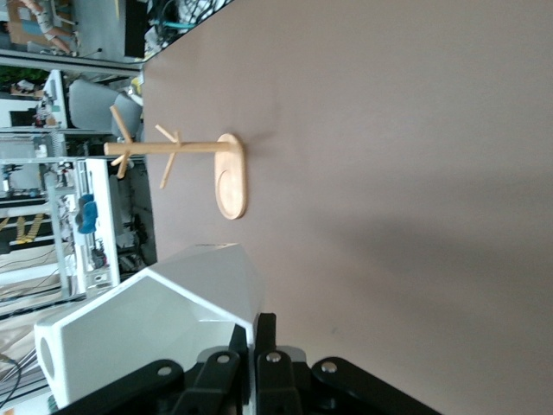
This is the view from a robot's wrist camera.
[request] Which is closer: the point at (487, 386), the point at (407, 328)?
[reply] the point at (487, 386)
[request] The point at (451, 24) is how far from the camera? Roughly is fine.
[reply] 404 millimeters
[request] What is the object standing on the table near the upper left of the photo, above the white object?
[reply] It is a small stand with a post and several pegs, like a mug tree.
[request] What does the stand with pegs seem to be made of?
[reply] It seems to be made of light-coloured wood.
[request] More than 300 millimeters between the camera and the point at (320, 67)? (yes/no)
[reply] yes
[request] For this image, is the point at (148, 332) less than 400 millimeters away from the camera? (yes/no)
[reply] yes
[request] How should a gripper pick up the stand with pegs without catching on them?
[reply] Grip the bare part of its post between the base and the nearest pegs, keeping the fingers clear of the pegs.
